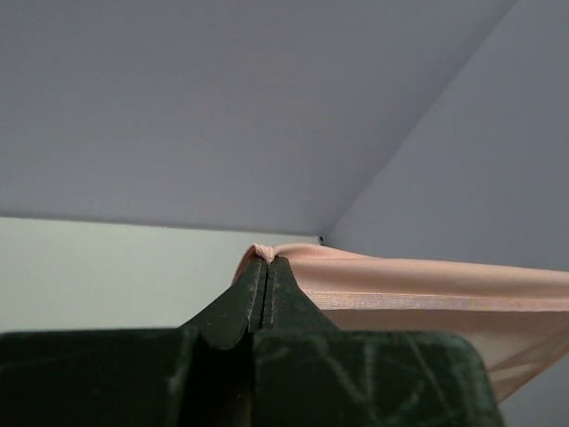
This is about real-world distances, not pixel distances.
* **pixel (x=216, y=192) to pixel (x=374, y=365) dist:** 90.7 centimeters
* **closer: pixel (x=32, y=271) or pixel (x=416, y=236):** pixel (x=32, y=271)
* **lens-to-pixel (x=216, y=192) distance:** 91.8 centimeters
